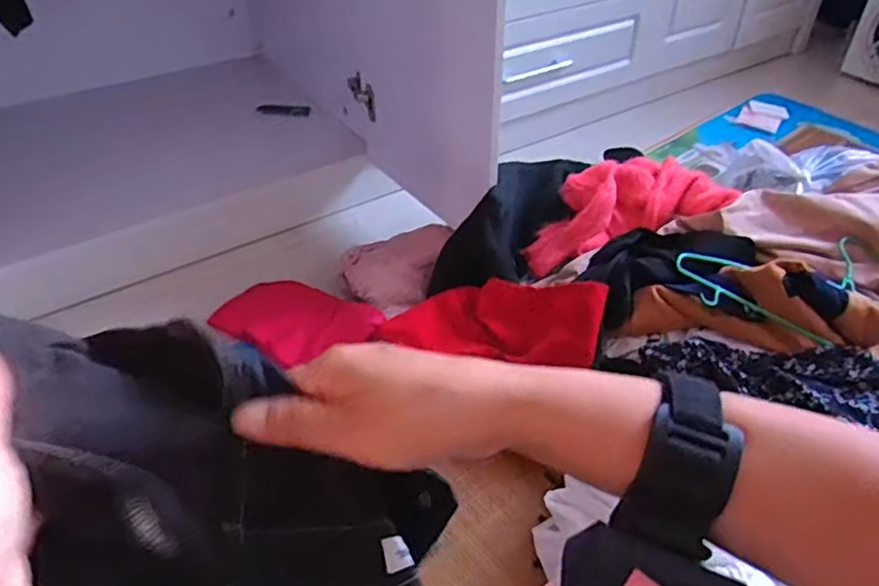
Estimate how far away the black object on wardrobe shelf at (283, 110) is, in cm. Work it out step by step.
Edge pixels: (256, 109), (311, 112)
Actual size ≈ 11.0 cm
Apparent size = √((311 − 256)² + (112 − 109)²) = 55 px
Focal length ≈ 650 px
Depth = focal length × actual size / apparent size = 650 × 11.0 / 55 = 130.0 cm
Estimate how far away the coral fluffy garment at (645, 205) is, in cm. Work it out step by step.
Edge pixels: (528, 270), (736, 190)
Actual size ≈ 35.4 cm
Apparent size = √((736 − 528)² + (270 − 190)²) = 223 px
Depth = focal length × actual size / apparent size = 650 × 35.4 / 223 = 103.2 cm
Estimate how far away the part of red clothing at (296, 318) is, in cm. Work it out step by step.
Edge pixels: (207, 322), (385, 317)
Actual size ≈ 25.4 cm
Apparent size = √((385 − 207)² + (322 − 317)²) = 178 px
Depth = focal length × actual size / apparent size = 650 × 25.4 / 178 = 92.8 cm
